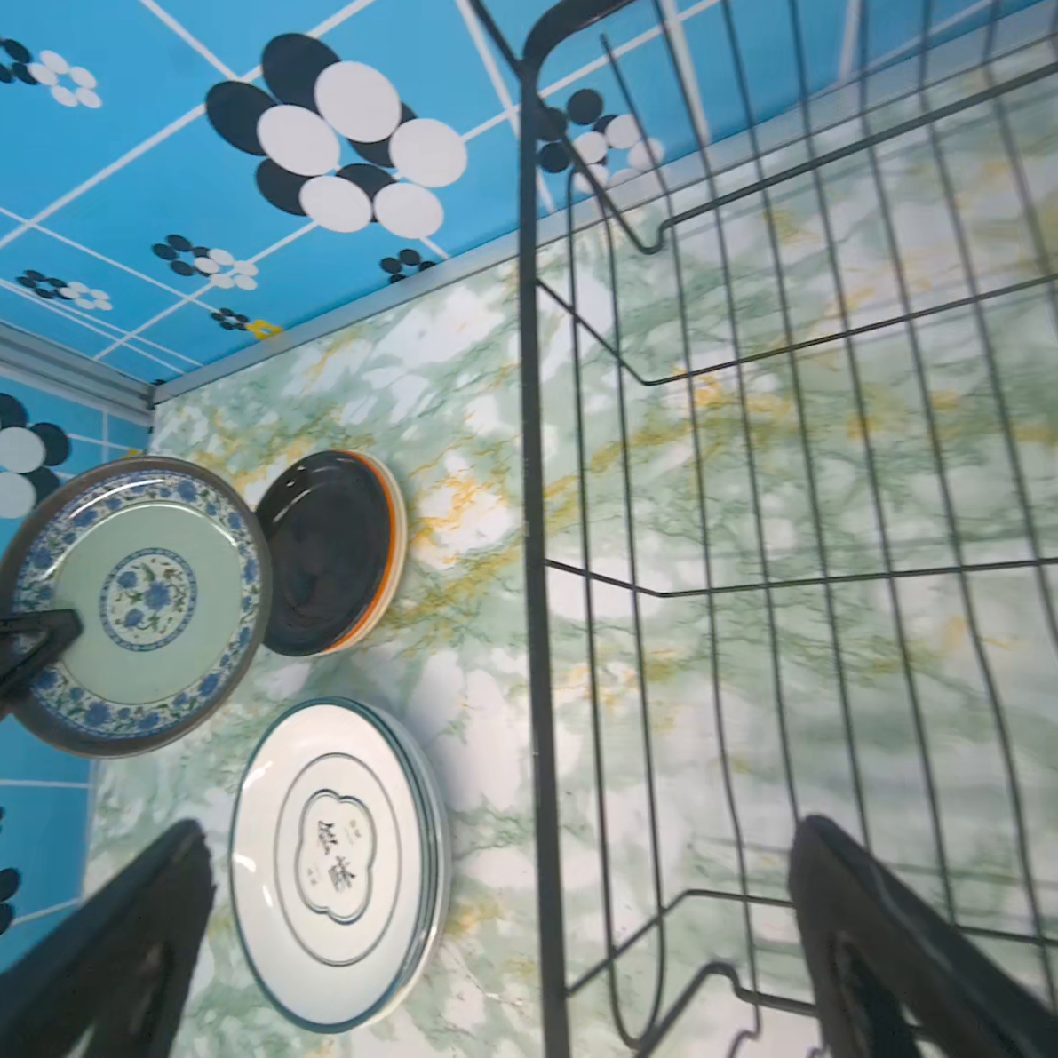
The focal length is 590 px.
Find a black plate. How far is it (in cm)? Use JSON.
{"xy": [322, 512], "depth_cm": 46.7}
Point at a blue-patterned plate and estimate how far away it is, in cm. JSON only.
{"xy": [139, 549], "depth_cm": 35.5}
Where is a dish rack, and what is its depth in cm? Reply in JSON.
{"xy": [914, 327], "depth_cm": 30.6}
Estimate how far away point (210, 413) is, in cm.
60.9
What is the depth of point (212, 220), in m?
0.49
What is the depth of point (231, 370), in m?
0.61
